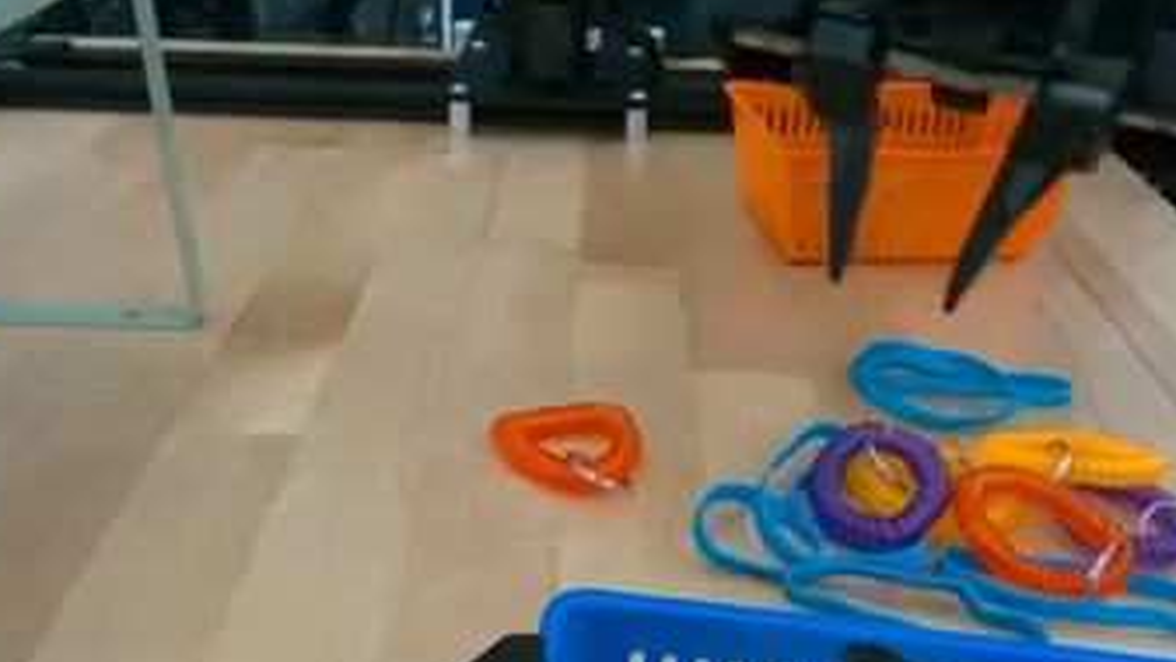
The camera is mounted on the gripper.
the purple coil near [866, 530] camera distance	0.35m
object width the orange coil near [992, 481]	0.05m
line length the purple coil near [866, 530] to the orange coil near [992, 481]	0.05m
